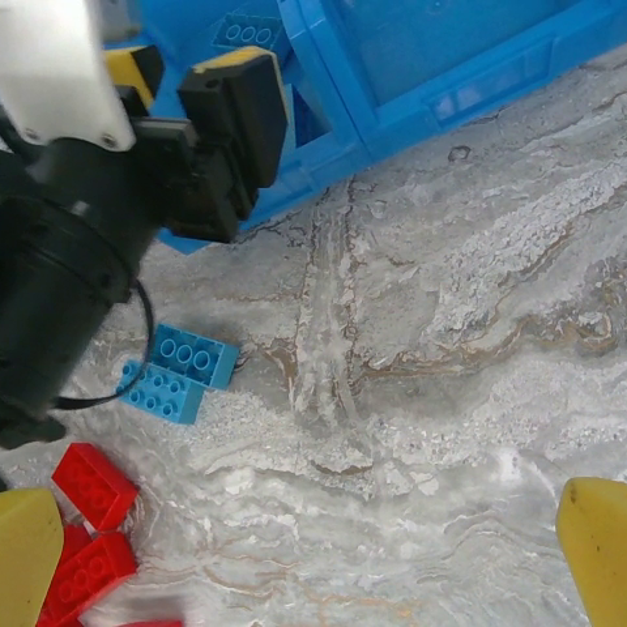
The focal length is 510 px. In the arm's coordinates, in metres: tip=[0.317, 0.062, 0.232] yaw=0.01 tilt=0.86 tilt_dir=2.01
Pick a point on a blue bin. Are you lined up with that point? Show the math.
Blue bin: at (384, 75)
Spot straight below the gripper: (480, 486)
Offset right in the image ≈ -0.029 m
Offset up in the image ≈ 0.280 m
Image right, in the arm's axes = (cos(yaw), sin(yaw)) = (cos(0.01), sin(0.01)) = (1.000, 0.010)
Image up, in the arm's axes = (-sin(yaw), cos(yaw)) = (-0.010, 1.000)
Move = offset right × image right + offset up × image up = -0.029 × (1.000, 0.010) + 0.280 × (-0.010, 1.000) = (-0.032, 0.280) m
Goal = tip + move = (0.317, 0.062) + (-0.032, 0.280) = (0.285, 0.342) m
Distance to move = √((-0.032)² + 0.280²) = 0.282 m
Lined up (within 0.02 m)? 0.282 ≥ 0.02, so no
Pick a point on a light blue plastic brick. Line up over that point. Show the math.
Light blue plastic brick: at (199, 358)
Spot straight below the gripper: (480, 486)
Offset right in the image ≈ -0.174 m
Offset up in the image ≈ 0.088 m
Image right, in the arm's axes = (cos(yaw), sin(yaw)) = (cos(0.01), sin(0.01)) = (1.000, 0.010)
Image up, in the arm's axes = (-sin(yaw), cos(yaw)) = (-0.010, 1.000)
Move = offset right × image right + offset up × image up = -0.174 × (1.000, 0.010) + 0.088 × (-0.010, 1.000) = (-0.175, 0.086) m
Goal = tip + move = (0.317, 0.062) + (-0.175, 0.086) = (0.142, 0.148) m
Distance to move = √((-0.175)² + 0.086²) = 0.195 m
Already lined up (within 0.02 m)? 0.195 ≥ 0.02, so no
